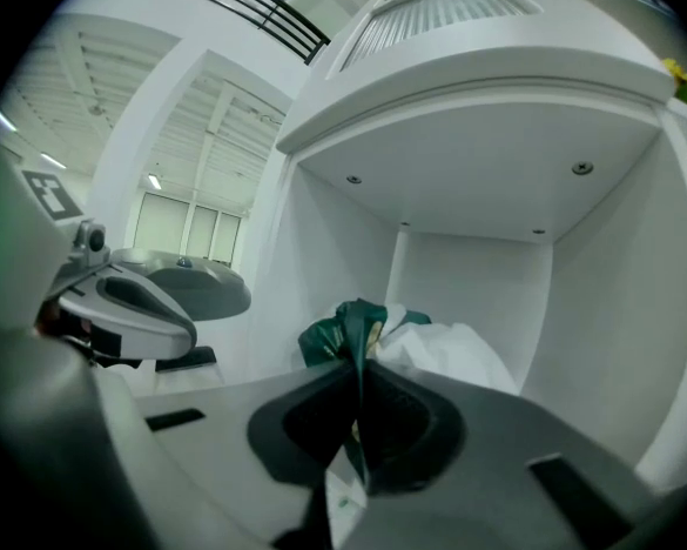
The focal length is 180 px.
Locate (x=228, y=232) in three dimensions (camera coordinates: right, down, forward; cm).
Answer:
(-359.2, -131.1, 497.5)

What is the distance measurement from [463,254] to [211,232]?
628.0 centimetres

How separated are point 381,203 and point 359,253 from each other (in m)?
0.072

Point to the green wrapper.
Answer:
[352, 327]

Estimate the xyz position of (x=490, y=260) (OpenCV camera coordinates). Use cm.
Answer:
(21.9, -2.2, 21.4)

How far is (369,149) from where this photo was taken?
0.113 m

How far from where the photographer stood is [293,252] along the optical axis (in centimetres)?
16.7

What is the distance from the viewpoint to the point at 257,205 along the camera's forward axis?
3.104ft

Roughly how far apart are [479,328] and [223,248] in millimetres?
6244

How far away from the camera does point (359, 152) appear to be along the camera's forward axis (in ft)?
0.388

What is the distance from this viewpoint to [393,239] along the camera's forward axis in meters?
0.304

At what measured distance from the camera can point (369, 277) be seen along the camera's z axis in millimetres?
269

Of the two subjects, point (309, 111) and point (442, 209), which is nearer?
point (309, 111)

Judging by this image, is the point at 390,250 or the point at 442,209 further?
the point at 390,250

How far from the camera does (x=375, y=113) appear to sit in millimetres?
90

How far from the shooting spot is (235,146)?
1.963 m

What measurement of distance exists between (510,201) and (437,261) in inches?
6.58

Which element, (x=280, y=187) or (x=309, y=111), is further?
(x=280, y=187)
